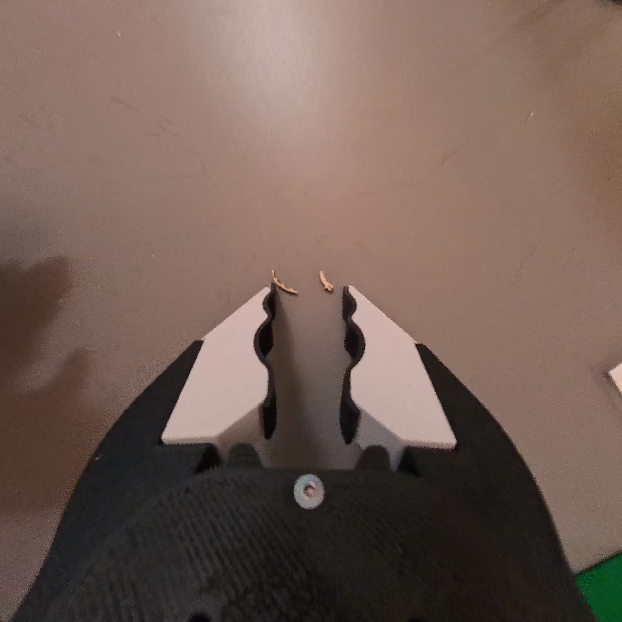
d(the spot at pixel (x=181, y=318), the spot at pixel (x=362, y=113)) (mm) = 161
depth reading for the spot at pixel (x=214, y=203) (mm) = 156
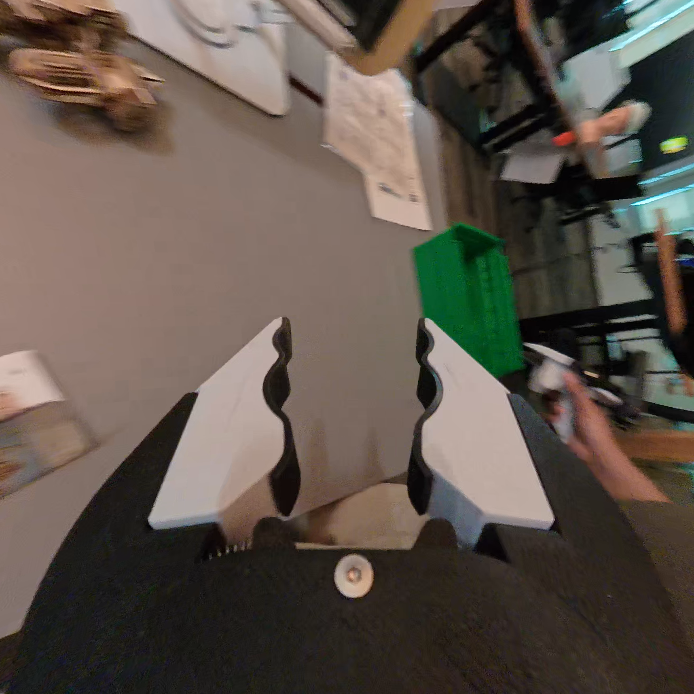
d(the spot at pixel (x=210, y=155), the spot at pixel (x=4, y=589)) (mm) = 419
depth reading for the spot at pixel (x=4, y=589) (mm) = 231
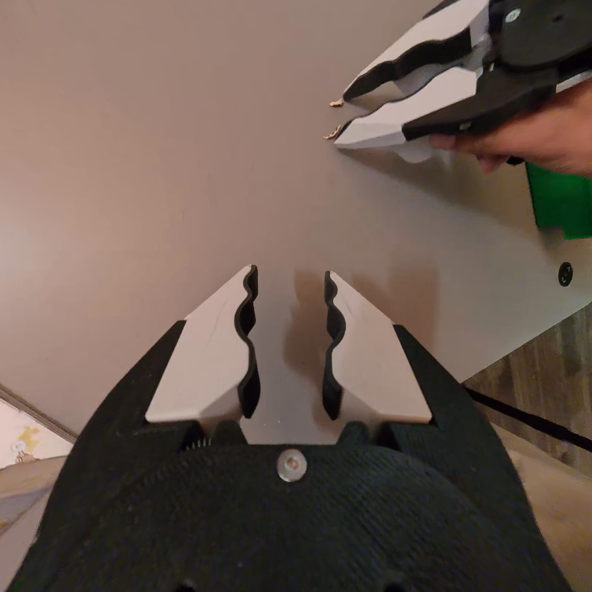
d(the spot at pixel (x=7, y=124), the spot at pixel (x=182, y=207)) (mm) = 102
depth reading for the spot at pixel (x=7, y=124) (mm) = 149
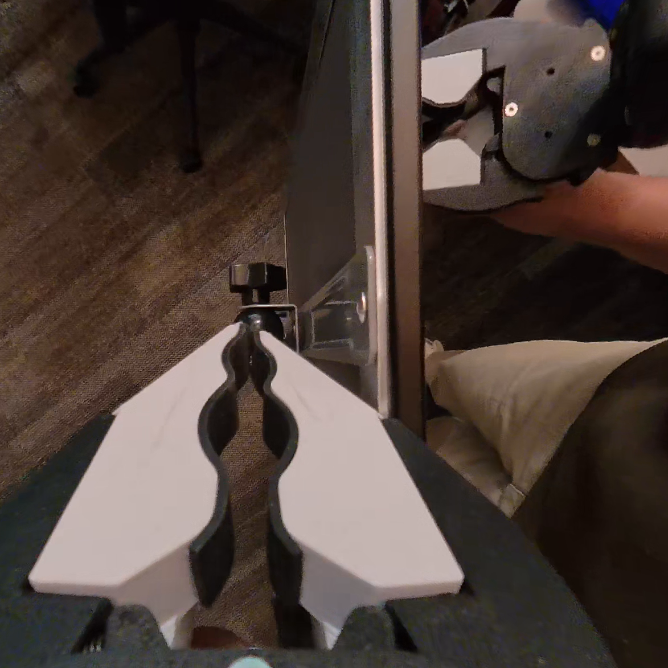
d(the spot at pixel (x=64, y=368), the spot at pixel (x=467, y=178)) (mm) = 1314
depth reading for the spot at pixel (x=537, y=328) (mm) = 1344
